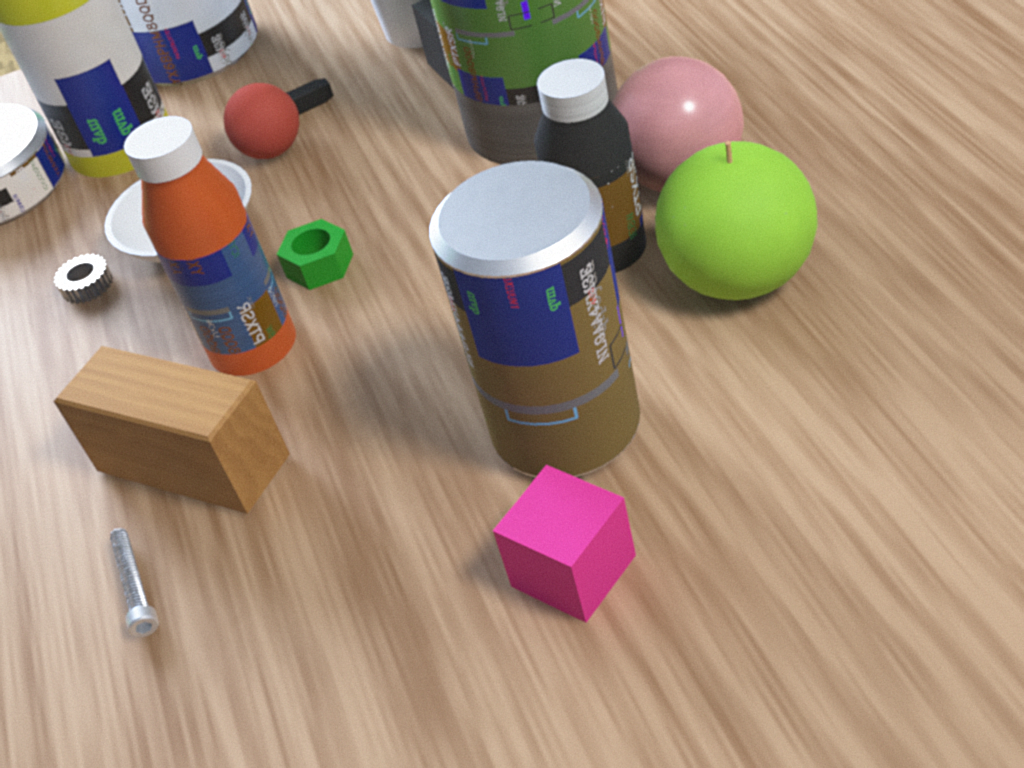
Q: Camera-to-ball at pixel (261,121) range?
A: Depth: 29.5in.
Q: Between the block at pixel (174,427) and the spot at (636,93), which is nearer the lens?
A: I'd say the block at pixel (174,427).
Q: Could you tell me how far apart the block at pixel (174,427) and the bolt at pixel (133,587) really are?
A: The distance is about 2.7in.
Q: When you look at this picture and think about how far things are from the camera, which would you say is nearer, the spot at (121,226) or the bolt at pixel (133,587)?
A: I'd say the bolt at pixel (133,587).
